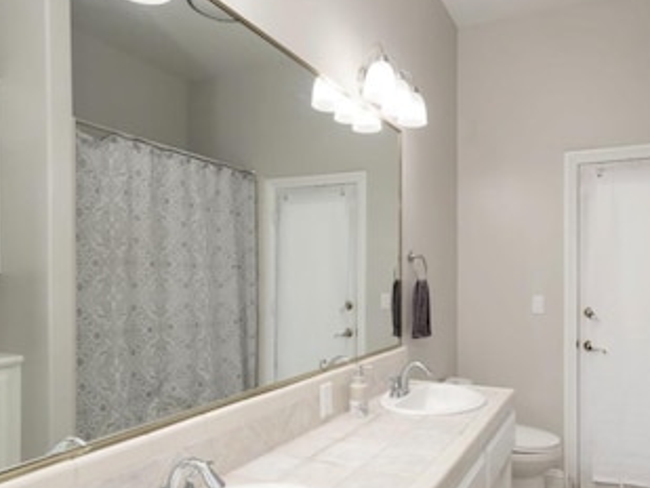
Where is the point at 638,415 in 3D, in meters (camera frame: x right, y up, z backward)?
(1.72, -0.94, -2.28)

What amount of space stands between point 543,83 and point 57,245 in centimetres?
261

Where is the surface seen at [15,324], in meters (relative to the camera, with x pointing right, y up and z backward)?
(-0.49, -0.14, -0.90)

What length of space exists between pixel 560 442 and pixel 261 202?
1.99 metres

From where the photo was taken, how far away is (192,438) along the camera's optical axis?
108 centimetres

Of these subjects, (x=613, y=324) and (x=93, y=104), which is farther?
(x=613, y=324)

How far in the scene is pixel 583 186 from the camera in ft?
8.22

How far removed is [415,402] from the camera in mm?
1819

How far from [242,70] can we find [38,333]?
2.66 feet

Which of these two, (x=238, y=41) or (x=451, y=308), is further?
(x=451, y=308)

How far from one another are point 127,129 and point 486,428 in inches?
49.7

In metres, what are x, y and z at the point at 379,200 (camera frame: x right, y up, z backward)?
(0.25, 0.17, -1.98)

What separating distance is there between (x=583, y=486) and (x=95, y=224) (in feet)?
8.94

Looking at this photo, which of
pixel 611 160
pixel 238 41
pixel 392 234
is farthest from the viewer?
pixel 611 160

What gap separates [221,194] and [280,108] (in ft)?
1.16

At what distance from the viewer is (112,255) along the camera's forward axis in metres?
1.06

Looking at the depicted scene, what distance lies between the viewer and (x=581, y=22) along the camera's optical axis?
8.45 feet

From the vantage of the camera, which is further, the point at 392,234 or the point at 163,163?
the point at 392,234

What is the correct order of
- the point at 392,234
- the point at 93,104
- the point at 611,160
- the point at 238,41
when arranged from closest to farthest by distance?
the point at 93,104 → the point at 238,41 → the point at 392,234 → the point at 611,160

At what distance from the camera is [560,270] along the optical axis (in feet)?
8.30

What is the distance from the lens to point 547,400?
2.51 m

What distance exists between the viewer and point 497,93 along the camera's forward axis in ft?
9.22

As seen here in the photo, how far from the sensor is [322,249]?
168 cm
